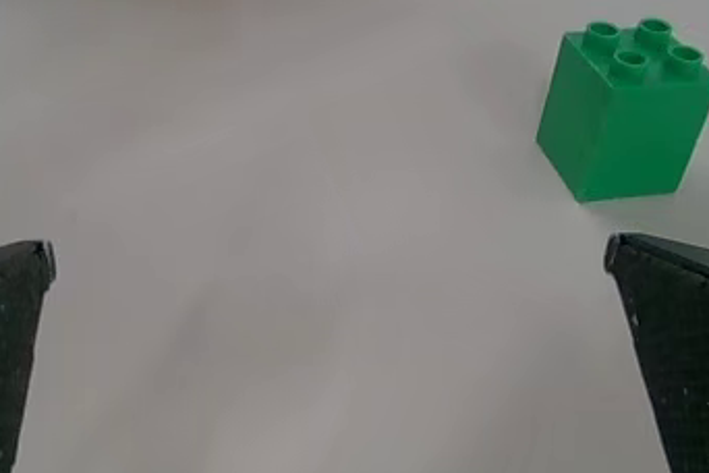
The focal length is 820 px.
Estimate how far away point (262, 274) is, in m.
0.210
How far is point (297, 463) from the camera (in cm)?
16.9
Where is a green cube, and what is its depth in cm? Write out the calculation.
Location: (633, 92)
Opposite edges: (603, 198), (652, 20)
Size in pixels = sqrt((652 - 603)**2 + (198 - 20)**2) = 185 px
Actual size ~ 5.1 cm
Depth = focal length * actual size / size in pixels = 820 * 5.1 / 185 = 22.6 cm
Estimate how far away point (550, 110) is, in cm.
24.5
